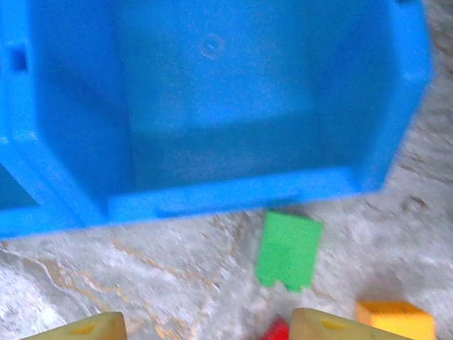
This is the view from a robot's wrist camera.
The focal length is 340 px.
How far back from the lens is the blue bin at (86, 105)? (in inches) 6.7 in
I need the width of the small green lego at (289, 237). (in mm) 31 mm
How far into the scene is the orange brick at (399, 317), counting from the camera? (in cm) 18.5 cm
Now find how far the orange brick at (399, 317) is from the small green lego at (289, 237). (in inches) 2.9 in
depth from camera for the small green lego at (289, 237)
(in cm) 19.3 cm
